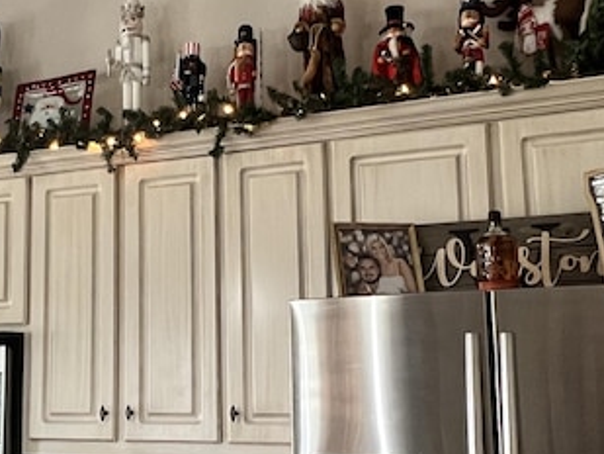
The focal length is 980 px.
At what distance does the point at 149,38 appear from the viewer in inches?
139

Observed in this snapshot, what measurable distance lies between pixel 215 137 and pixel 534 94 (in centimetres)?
93

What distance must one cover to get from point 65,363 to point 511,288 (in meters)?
1.54

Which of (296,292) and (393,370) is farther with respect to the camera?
(296,292)

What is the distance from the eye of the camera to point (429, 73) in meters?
2.85

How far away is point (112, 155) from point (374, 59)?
888 millimetres

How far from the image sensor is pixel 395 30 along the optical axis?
3.05m

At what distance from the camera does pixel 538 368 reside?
2.10m

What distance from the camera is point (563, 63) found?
9.01 ft

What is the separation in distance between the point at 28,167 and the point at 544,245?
170 cm

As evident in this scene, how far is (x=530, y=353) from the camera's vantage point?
82.9 inches

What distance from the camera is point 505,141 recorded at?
2761 mm

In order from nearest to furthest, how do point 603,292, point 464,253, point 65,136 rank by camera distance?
point 603,292, point 464,253, point 65,136

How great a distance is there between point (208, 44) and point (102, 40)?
435 millimetres

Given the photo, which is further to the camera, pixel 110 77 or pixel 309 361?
pixel 110 77

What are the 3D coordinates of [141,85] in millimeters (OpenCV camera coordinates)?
(-558, -494, 3363)

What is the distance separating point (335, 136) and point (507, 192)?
52 centimetres

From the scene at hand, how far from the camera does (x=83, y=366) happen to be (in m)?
3.09

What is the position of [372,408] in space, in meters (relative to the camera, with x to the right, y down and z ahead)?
(0.16, 0.41, 2.24)

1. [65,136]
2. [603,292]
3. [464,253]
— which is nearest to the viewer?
[603,292]

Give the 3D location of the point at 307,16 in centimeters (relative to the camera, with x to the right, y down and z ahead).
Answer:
(2, -66, 312)

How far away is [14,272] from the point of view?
10.6 ft
